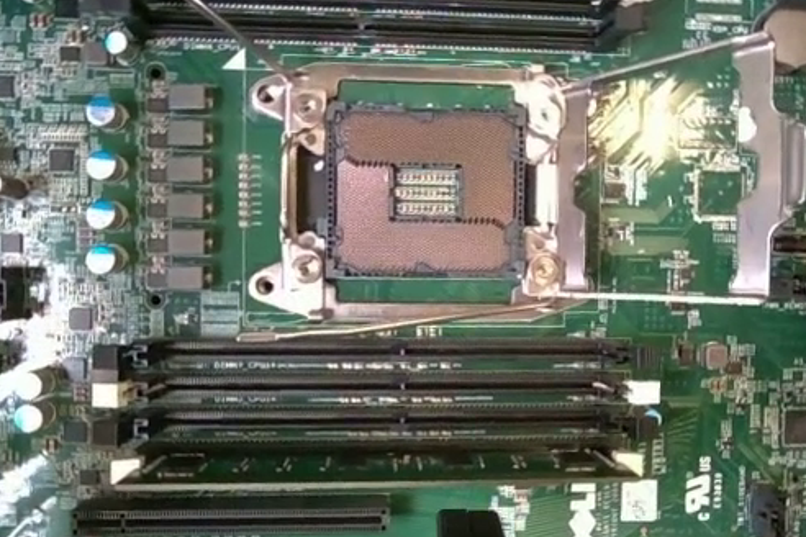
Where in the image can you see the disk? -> I can't find the disk in this picture.
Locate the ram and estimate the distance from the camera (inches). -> (375, 464), 7.2 in
